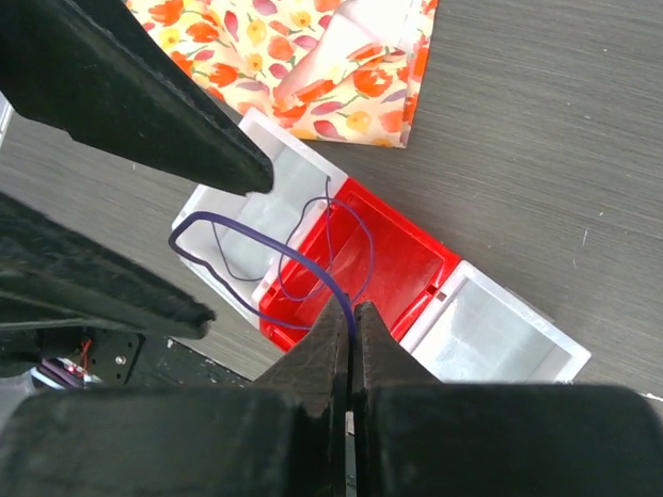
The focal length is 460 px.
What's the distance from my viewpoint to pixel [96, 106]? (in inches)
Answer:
The depth is 5 in.
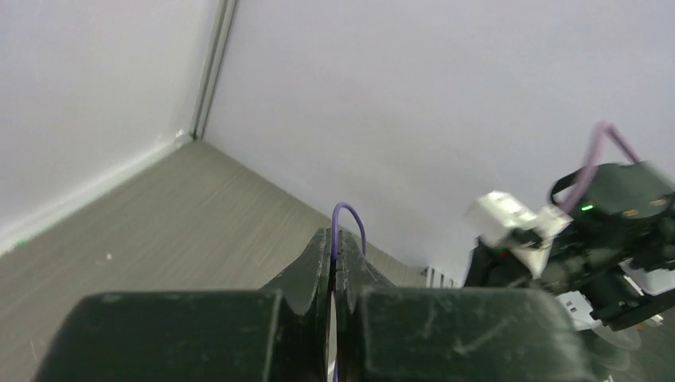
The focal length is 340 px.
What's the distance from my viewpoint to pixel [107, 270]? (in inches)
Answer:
The depth is 22 in.
